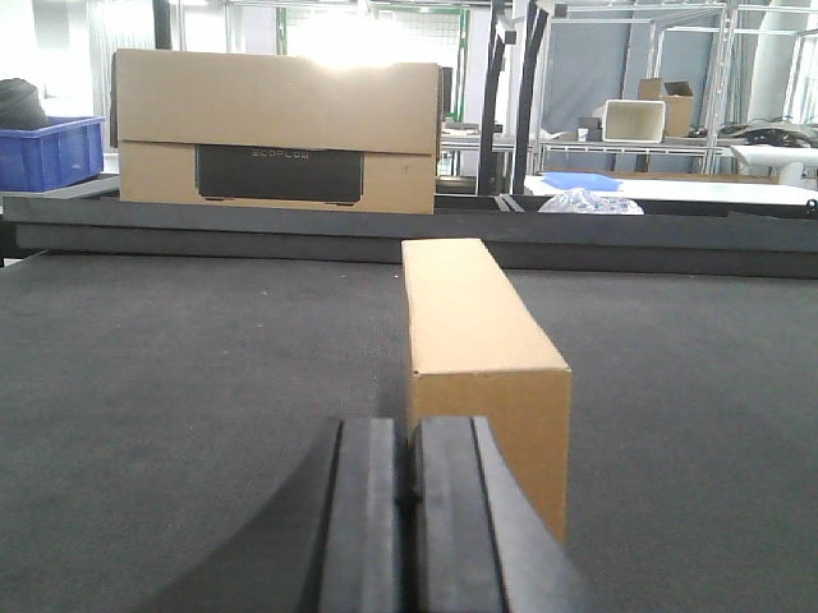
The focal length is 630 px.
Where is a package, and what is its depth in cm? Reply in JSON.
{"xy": [479, 337], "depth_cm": 26.3}
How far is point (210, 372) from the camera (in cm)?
57.2
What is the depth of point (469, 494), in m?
0.09
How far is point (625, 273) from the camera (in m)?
0.95
